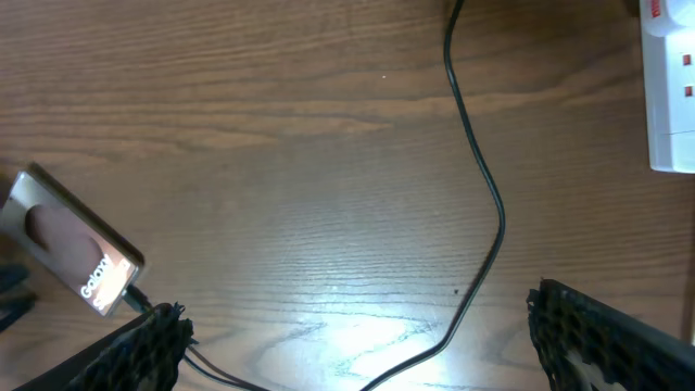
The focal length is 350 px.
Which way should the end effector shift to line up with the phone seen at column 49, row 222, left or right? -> left
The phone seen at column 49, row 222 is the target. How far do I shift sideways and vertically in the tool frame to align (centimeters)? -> 30.7 centimeters left, then 10.5 centimeters down
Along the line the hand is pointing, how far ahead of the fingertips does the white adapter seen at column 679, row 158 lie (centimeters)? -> 17.2 centimeters
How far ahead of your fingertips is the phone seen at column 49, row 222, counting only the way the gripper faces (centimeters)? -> 24.3 centimeters
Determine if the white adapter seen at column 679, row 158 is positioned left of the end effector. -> no
